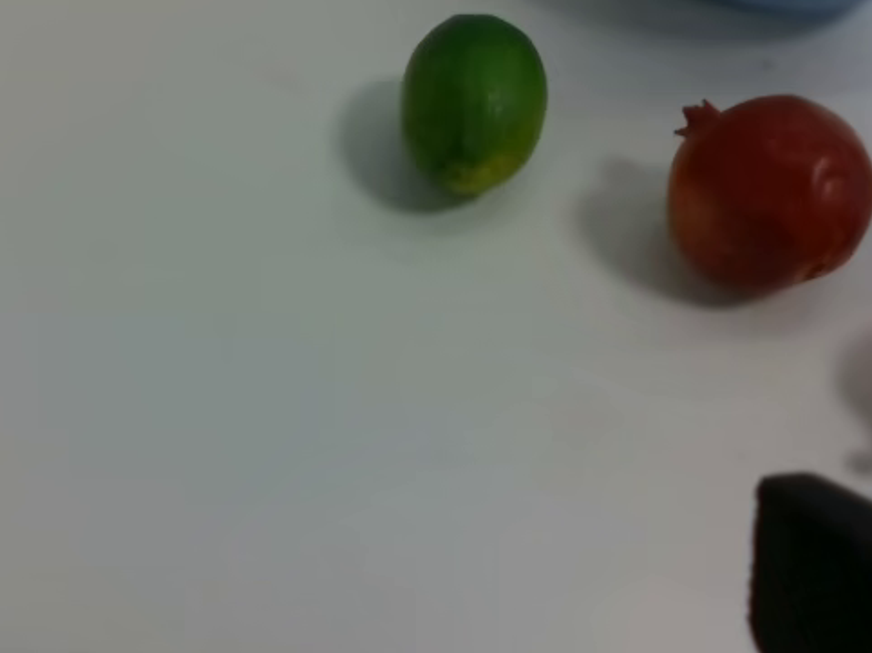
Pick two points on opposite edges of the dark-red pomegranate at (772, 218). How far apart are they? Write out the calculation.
Actual size ≈ 7.2 cm
Endpoints: (772, 96), (772, 290)
Size in pixels = 290 - 96 = 194 px
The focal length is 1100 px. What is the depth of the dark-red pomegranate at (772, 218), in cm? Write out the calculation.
Distance from the camera = focal length * actual size / size in pixels = 1100 * 7.2 / 194 = 40.8 cm
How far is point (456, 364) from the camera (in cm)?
42.6
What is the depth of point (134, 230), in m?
0.476
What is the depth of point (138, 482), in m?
0.395
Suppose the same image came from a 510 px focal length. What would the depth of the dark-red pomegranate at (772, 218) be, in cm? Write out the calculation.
Distance from the camera = focal length * actual size / size in pixels = 510 * 7.2 / 194 = 18.9 cm
